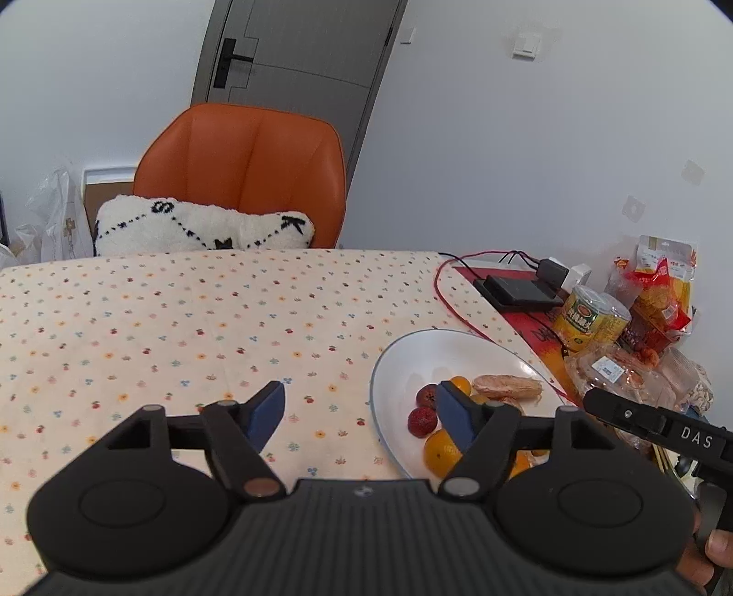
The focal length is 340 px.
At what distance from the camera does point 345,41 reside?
4.097ft

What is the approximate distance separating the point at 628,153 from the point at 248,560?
98.4cm

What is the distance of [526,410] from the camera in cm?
30.7

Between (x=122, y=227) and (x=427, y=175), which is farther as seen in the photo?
(x=427, y=175)

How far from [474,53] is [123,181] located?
1.503 metres

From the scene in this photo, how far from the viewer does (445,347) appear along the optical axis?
1.094 ft

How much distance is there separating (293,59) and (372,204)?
0.808 meters

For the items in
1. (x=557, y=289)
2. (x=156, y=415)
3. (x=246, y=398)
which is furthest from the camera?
(x=557, y=289)

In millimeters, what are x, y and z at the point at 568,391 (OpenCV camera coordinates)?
(265, 109, 370)

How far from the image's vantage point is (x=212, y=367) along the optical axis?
267 millimetres

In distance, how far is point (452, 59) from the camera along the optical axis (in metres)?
1.051

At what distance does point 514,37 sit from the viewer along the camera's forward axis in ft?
2.609

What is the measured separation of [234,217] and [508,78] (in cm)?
96.7

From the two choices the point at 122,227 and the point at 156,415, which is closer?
the point at 156,415

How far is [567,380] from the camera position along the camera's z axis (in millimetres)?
394

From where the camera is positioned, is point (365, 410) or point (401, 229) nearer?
point (365, 410)

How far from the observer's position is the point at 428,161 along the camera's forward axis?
124.9cm

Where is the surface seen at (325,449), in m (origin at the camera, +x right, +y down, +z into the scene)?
(-0.027, 0.106, 0.237)

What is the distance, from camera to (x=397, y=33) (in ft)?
4.233

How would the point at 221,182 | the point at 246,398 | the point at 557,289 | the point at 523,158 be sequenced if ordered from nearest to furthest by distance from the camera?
the point at 246,398 → the point at 557,289 → the point at 221,182 → the point at 523,158

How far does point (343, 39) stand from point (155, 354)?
1.627 metres

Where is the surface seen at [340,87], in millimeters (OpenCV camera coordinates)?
(-102, -1059, 1406)

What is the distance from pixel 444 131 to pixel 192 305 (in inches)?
46.16
